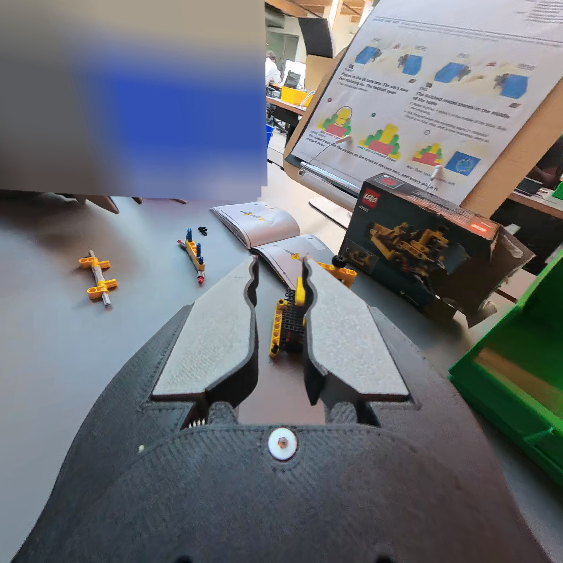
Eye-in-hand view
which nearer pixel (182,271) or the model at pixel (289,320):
The model at pixel (289,320).
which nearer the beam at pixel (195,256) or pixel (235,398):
Pixel (235,398).
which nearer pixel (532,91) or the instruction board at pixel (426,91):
Pixel (532,91).
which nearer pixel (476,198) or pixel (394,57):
Pixel (476,198).
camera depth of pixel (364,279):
339 mm.
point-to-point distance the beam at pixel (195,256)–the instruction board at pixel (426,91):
390 mm.
